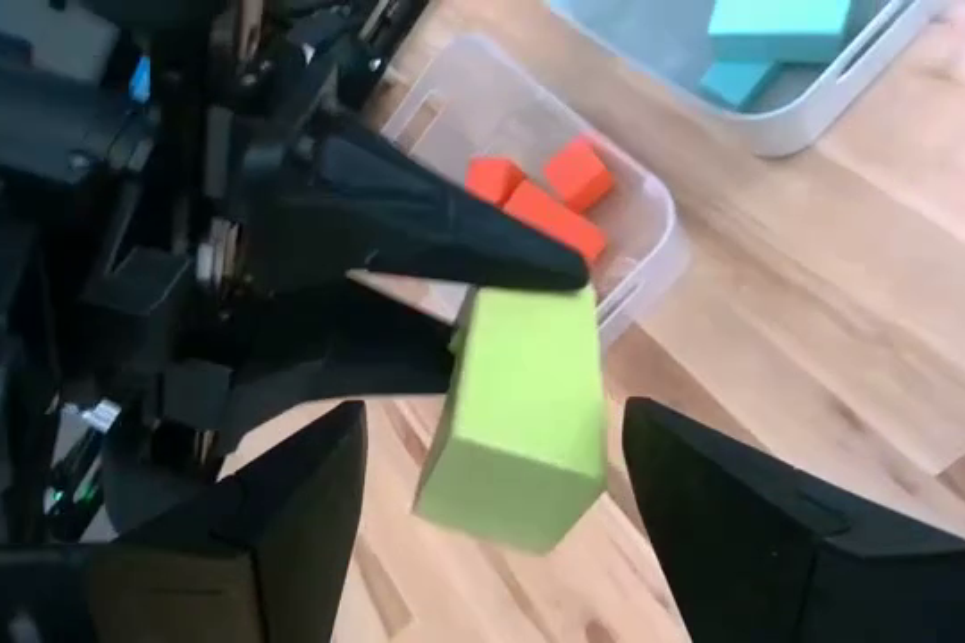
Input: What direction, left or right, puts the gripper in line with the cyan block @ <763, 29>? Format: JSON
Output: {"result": "right"}
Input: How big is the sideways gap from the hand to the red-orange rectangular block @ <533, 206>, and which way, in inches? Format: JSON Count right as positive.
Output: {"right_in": 1.7}
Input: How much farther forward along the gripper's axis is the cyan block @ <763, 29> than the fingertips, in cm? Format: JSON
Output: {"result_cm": 22.8}
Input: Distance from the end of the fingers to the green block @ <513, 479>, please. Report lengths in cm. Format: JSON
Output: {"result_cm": 1.1}
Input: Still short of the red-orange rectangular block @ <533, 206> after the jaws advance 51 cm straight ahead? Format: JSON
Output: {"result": false}
